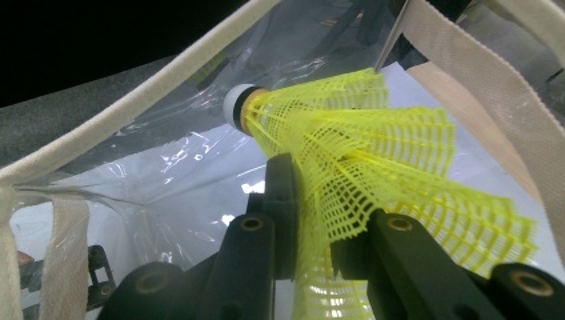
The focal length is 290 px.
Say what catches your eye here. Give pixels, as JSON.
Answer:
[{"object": "yellow shuttlecock", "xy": [372, 166]}]

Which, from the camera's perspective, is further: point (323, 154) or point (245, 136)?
point (245, 136)

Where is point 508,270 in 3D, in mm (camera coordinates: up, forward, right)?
(-22, 59, 46)

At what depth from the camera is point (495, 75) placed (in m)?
0.161

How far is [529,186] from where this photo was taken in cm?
32.0

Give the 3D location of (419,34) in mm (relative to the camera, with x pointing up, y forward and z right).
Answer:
(83, 189, 90)

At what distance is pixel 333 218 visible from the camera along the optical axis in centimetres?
8.1

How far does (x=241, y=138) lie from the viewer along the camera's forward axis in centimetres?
33.0

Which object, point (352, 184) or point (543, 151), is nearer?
point (352, 184)

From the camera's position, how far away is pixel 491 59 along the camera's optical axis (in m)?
0.159

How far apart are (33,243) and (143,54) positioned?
80.7cm

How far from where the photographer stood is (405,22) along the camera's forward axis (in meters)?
0.192

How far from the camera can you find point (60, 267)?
0.120 metres

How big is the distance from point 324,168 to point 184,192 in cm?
23.0

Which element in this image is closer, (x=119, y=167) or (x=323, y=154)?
(x=323, y=154)

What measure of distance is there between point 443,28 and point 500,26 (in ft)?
6.217

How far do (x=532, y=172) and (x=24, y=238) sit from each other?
0.390 metres

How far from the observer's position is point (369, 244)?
0.074 m
